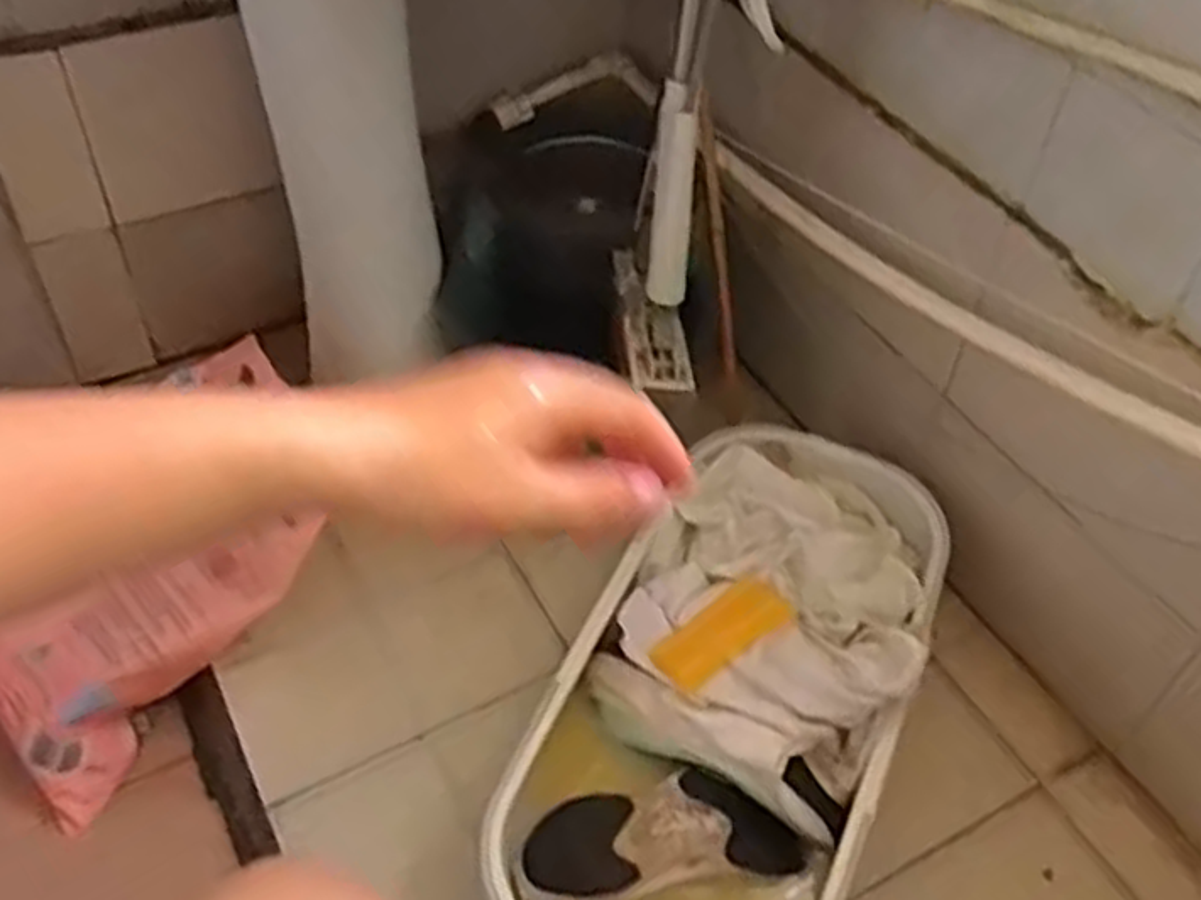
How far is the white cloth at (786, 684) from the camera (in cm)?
92.3
